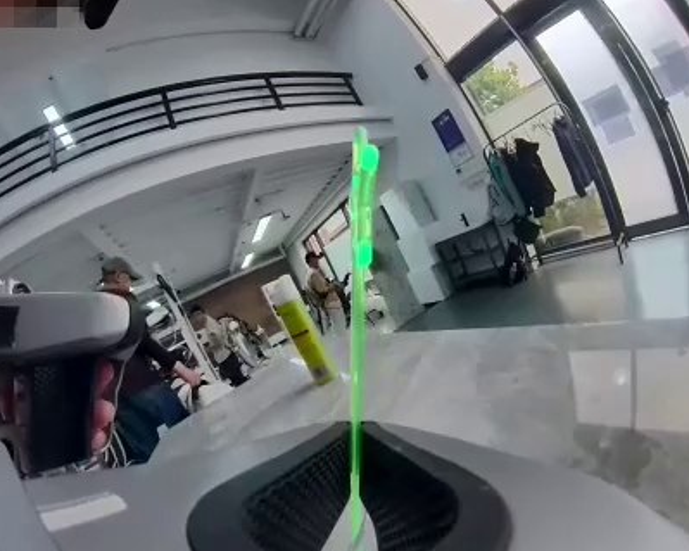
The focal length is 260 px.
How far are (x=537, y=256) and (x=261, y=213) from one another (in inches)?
170.49

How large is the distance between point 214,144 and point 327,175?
2.411m

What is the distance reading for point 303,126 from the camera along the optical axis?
2.792m

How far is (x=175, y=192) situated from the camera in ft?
8.872

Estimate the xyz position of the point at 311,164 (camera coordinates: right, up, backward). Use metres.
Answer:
(-0.504, 1.688, -3.847)

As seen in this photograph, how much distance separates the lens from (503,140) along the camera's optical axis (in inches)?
94.58

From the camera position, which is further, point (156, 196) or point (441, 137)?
point (441, 137)

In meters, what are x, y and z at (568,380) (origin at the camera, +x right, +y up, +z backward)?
(0.231, -0.105, -0.202)

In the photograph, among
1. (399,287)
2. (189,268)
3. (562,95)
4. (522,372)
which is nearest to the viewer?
(522,372)

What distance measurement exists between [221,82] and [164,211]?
1.717 metres

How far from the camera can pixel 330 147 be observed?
302.2 cm

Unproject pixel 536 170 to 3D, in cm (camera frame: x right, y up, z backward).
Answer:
(184.5, 106.2, -211.1)

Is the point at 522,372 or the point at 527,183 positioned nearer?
the point at 522,372

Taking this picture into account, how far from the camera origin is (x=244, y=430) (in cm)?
45.6

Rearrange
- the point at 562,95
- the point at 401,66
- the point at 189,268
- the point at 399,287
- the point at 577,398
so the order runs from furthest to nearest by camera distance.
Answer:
the point at 189,268
the point at 399,287
the point at 401,66
the point at 562,95
the point at 577,398

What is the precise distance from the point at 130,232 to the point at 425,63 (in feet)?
13.779

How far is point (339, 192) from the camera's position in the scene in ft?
16.080

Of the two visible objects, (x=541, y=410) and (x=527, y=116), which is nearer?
(x=541, y=410)

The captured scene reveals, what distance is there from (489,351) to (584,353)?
13.5 cm

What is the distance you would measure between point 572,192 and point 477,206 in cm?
109.0

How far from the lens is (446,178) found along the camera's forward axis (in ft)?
10.064

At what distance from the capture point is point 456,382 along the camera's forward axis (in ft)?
1.021

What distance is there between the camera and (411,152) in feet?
10.881
